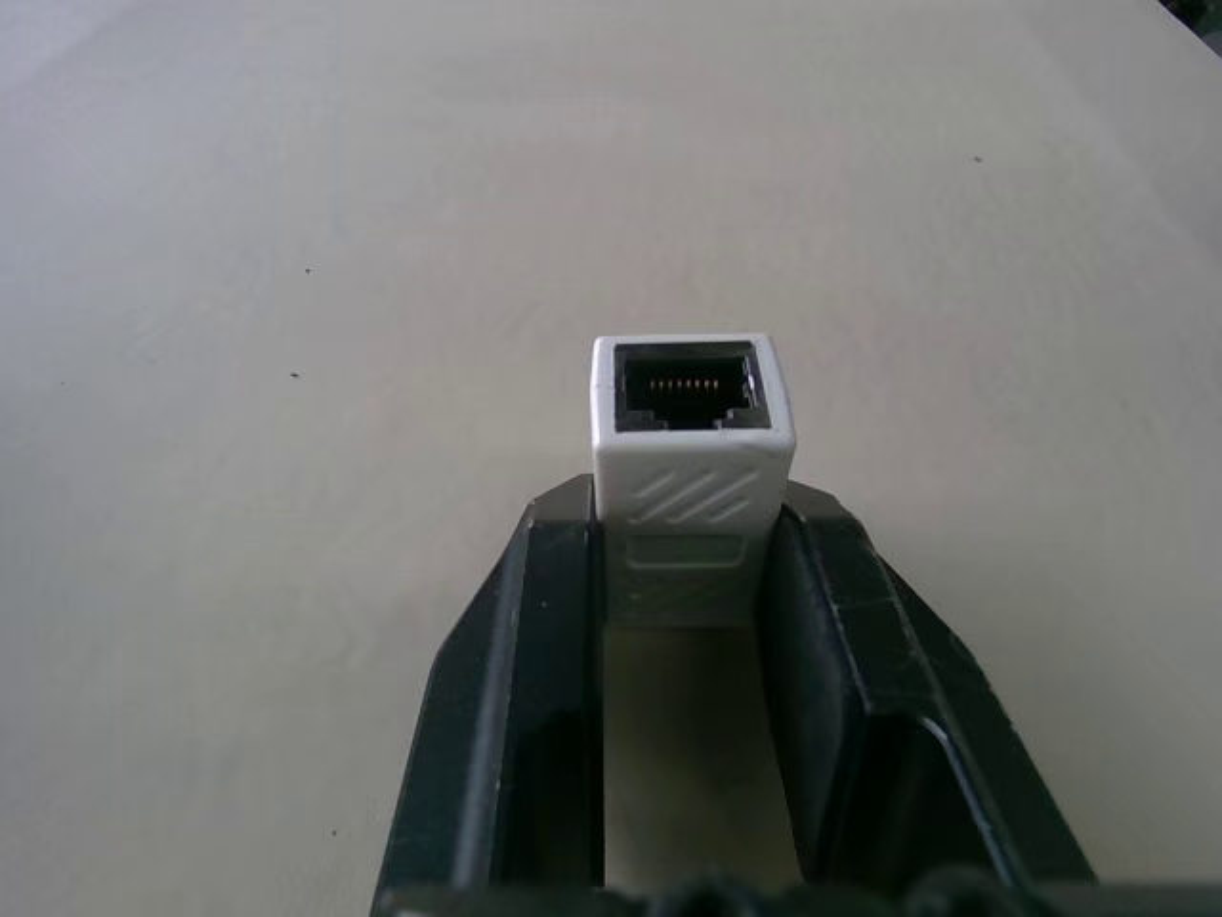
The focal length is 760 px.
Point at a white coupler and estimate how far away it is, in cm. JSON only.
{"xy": [688, 449], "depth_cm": 7.5}
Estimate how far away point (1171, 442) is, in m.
0.121
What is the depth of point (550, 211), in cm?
16.5
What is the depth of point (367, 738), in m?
0.090
